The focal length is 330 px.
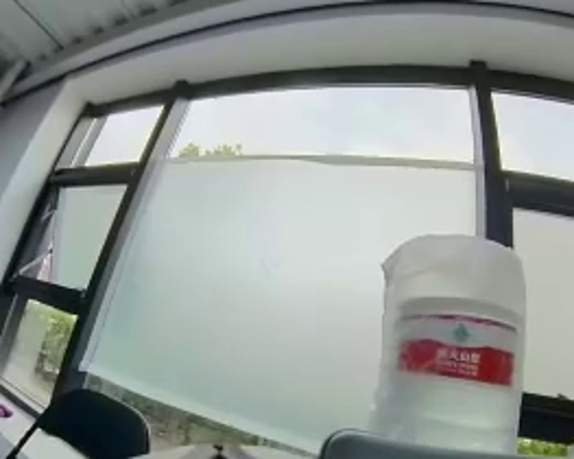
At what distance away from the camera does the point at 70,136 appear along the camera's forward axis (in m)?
2.05

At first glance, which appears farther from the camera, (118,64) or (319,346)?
(118,64)

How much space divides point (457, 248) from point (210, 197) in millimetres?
1217

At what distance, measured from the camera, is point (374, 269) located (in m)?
1.24

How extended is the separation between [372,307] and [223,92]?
1.45 m

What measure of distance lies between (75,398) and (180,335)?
535mm

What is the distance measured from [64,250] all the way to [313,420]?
1.78 m

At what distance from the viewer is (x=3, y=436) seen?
33.36 inches

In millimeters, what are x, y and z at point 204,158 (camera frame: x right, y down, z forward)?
(-425, -383, 1704)

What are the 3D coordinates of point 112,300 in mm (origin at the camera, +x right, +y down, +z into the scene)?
(-853, 337, 1437)

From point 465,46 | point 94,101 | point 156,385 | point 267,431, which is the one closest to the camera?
point 267,431

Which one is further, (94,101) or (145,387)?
(94,101)

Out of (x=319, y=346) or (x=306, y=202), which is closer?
(x=319, y=346)

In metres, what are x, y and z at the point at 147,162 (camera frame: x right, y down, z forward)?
(-0.732, -0.377, 1.665)

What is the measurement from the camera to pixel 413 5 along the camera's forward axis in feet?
4.52

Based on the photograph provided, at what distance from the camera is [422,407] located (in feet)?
1.52

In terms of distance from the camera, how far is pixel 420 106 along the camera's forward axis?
1.55 m

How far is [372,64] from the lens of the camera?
164.4 centimetres

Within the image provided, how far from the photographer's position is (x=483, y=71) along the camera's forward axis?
1.45 meters

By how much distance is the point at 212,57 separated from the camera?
5.741 feet

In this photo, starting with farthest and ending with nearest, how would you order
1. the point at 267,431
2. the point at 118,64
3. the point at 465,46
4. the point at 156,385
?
the point at 118,64
the point at 465,46
the point at 156,385
the point at 267,431

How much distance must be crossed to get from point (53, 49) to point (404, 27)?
236.5 centimetres

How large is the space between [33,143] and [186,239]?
136.3 cm
